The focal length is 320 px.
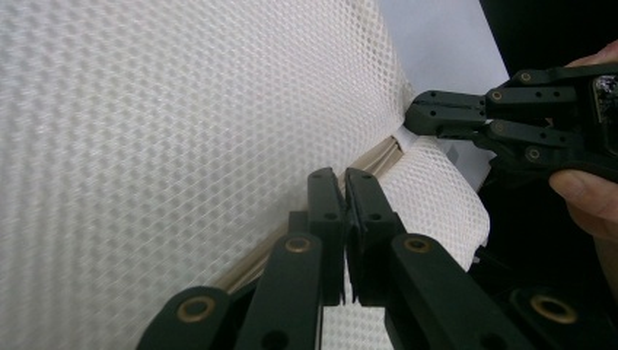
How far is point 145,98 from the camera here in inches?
4.20

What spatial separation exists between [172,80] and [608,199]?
21.1 centimetres

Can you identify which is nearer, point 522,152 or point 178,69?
point 178,69

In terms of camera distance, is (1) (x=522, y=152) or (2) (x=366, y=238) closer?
(2) (x=366, y=238)

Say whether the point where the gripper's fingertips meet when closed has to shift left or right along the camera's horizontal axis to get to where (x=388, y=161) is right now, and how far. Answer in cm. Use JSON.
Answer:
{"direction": "right", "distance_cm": 3.2}

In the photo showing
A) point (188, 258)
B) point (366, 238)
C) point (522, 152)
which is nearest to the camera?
point (366, 238)

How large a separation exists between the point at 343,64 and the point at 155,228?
12.1cm

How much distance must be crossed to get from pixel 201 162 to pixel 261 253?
0.039m

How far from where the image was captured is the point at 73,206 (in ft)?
0.297

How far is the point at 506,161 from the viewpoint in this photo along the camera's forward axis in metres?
0.180

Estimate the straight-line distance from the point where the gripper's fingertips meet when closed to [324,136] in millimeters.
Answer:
43

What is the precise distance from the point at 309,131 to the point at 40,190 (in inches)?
3.82

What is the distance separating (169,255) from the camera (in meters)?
0.102

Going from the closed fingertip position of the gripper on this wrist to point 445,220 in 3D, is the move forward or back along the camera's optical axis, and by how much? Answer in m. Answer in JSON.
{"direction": "forward", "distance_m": 0.055}

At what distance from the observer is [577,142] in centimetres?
16.4

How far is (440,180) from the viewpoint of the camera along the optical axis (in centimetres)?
17.5

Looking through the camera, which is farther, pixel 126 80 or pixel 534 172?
pixel 534 172

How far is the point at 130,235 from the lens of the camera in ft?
0.318

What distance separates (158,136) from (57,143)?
27mm

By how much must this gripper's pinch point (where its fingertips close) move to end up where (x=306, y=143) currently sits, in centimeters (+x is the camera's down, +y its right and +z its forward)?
(-2.0, -1.1, 2.7)

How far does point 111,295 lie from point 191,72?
0.079m

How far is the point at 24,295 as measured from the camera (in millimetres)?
82

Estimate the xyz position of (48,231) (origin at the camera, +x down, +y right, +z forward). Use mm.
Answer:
(16, -72, 87)

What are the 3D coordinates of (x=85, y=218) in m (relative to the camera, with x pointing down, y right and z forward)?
(0.013, -0.065, 0.091)

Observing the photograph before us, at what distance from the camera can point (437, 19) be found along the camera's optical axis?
0.252m

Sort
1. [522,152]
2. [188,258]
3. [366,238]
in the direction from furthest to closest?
[522,152]
[188,258]
[366,238]

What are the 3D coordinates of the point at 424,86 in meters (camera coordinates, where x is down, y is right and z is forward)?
(-0.062, 0.083, 0.222)
